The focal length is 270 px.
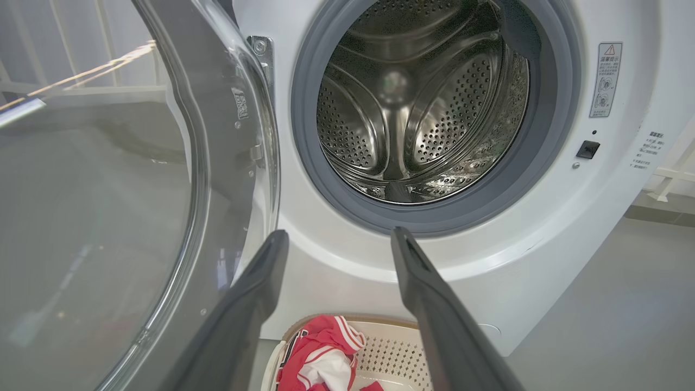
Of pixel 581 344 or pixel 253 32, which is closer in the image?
pixel 253 32

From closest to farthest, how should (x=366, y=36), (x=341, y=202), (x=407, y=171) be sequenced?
(x=341, y=202)
(x=366, y=36)
(x=407, y=171)

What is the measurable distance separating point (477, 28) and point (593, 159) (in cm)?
34.8

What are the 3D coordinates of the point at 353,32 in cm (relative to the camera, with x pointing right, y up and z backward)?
(1.8, 30.4, -52.5)

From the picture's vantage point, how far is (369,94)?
0.614 metres

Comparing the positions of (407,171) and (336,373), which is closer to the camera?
(336,373)

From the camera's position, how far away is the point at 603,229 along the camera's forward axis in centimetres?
35.5

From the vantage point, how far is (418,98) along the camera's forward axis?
24.30 inches

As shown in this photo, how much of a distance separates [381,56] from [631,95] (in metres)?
0.412

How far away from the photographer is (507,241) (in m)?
0.390

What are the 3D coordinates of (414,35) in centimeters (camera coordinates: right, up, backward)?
(14.0, 30.2, -53.0)

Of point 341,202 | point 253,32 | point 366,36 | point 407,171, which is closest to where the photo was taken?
point 253,32

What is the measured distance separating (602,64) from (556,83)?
50mm

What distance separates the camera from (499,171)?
0.382 m

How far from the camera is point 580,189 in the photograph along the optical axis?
34.5 centimetres

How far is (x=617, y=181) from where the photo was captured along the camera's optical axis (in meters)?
0.319

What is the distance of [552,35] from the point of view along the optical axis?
260 mm

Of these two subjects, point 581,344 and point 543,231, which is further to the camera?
point 581,344

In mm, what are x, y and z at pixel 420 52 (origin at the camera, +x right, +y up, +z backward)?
(159, 280, -555)

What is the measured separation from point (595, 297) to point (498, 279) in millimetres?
579

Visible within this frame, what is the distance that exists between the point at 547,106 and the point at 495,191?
0.397 feet

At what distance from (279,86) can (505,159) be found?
0.325 meters

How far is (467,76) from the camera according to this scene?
593 millimetres
